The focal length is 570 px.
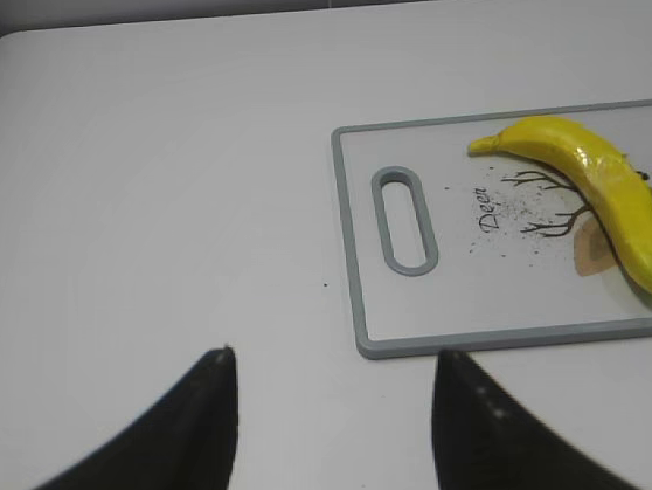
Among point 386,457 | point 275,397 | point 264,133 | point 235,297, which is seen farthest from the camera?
point 264,133

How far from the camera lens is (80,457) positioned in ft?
1.132

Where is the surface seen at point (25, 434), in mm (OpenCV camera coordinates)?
(-184, 116, 355)

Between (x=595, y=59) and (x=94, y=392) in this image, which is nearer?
(x=94, y=392)

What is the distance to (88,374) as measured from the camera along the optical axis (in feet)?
1.242

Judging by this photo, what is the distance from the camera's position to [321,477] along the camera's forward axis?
1.085 feet

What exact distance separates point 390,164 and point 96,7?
0.412 meters

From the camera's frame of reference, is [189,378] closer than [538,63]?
Yes

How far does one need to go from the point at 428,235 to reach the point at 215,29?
1.213 ft

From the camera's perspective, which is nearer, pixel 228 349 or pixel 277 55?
pixel 228 349

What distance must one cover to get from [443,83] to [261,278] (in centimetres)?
27.7

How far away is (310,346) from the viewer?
1.258 ft

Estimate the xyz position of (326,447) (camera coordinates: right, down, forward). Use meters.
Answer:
(0.000, 0.119, 0.341)

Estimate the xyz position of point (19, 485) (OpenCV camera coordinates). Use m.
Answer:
(-0.178, 0.140, 0.336)

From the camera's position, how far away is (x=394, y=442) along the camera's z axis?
341 mm

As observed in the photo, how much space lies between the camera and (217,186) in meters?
0.483

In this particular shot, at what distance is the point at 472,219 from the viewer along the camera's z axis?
43.7 centimetres

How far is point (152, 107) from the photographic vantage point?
55.5 centimetres

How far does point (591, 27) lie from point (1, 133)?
1.955 ft

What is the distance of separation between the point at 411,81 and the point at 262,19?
0.201 meters

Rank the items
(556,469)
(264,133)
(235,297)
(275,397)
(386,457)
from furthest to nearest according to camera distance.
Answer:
(264,133) > (235,297) > (275,397) > (386,457) > (556,469)

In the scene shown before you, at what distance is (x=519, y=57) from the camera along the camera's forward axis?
57.3 cm

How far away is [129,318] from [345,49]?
358 mm
